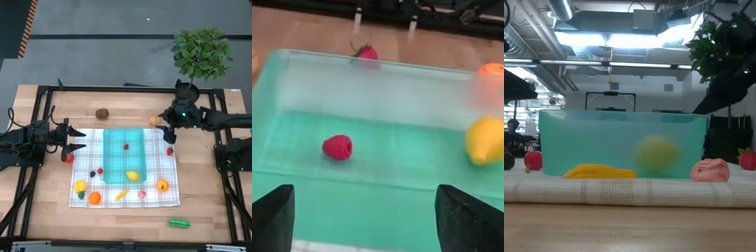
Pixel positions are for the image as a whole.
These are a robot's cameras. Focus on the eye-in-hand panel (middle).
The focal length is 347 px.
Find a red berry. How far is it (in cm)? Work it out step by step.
Position in the image: (336, 145)
Endpoints: (322, 147), (352, 147)
Size in the image = 352 − 322 = 30 px
Actual size ≈ 2.7 cm
Depth = focal length × actual size ÷ size in the image = 347 × 2.7 ÷ 30 = 31.2 cm
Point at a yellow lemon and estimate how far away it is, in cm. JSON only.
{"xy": [489, 141], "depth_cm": 32.0}
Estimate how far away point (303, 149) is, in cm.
33.2
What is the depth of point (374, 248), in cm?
24.6
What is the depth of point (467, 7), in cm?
66.5
